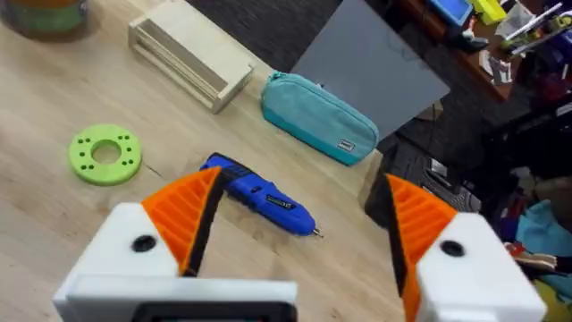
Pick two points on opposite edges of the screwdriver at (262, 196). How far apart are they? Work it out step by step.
Physical size ≈ 21.0 cm
Opposite edges: (205, 161), (317, 230)
Size in pixels = √((317 − 205)² + (230 − 161)²) = 132 px
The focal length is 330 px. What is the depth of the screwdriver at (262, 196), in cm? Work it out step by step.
Distance from the camera = focal length × physical size ÷ size in pixels = 330 × 21.0 ÷ 132 = 52.5 cm
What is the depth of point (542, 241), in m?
1.715
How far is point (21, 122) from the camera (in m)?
0.444
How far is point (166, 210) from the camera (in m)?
0.146
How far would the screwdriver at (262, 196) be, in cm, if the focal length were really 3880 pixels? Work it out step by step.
Distance from the camera = focal length × physical size ÷ size in pixels = 3880 × 21.0 ÷ 132 = 617.3 cm
